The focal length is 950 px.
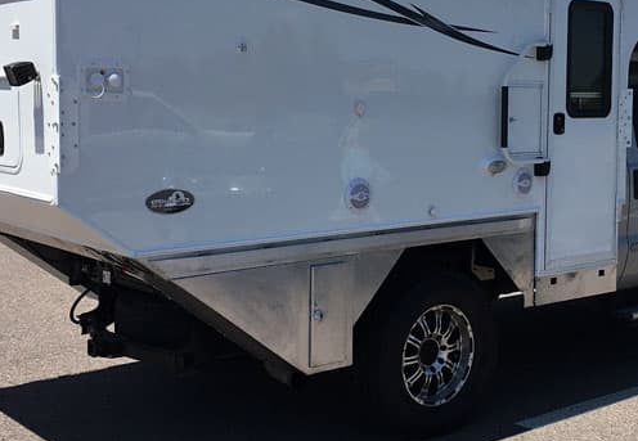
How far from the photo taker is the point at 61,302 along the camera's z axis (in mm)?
7816

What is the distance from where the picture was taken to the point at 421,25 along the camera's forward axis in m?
4.67

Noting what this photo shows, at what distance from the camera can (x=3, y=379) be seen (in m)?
5.87

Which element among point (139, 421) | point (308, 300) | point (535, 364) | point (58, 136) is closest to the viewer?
point (58, 136)

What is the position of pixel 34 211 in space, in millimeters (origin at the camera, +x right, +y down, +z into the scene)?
(-1180, -39, 3991)

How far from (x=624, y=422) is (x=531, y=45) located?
212cm

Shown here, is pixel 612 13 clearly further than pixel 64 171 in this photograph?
Yes

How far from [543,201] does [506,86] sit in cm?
71

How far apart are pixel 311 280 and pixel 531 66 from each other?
71.5 inches

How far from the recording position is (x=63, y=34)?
3630mm

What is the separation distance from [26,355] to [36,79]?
10.2ft

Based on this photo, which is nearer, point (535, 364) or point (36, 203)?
point (36, 203)

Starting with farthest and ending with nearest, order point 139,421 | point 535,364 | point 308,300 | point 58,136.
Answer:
point 535,364, point 139,421, point 308,300, point 58,136

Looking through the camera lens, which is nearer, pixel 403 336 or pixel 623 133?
pixel 403 336

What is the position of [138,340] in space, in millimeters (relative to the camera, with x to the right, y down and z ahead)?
(-883, 584, 4720)

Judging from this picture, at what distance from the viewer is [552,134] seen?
5298mm

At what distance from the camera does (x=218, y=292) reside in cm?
409

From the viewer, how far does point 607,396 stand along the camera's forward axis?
5.68m

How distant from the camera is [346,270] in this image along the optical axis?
14.8 feet

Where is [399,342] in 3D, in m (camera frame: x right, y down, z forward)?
(0.40, 0.60, 4.70)

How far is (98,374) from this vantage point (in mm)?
6014

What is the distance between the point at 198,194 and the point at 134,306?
3.23 feet

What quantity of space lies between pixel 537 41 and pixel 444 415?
208cm
